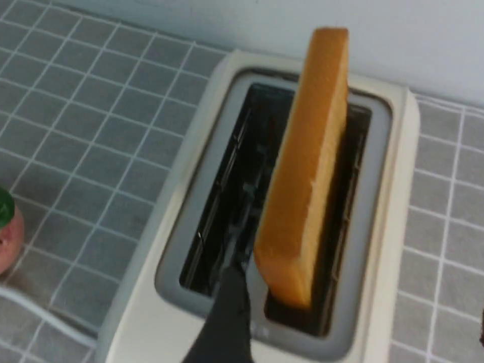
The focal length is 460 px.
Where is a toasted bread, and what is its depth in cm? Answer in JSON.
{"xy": [307, 167], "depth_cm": 18.9}
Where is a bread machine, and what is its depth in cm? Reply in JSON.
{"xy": [170, 283], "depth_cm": 22.6}
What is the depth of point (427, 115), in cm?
46.7
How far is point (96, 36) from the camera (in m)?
0.57
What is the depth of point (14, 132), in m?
0.50
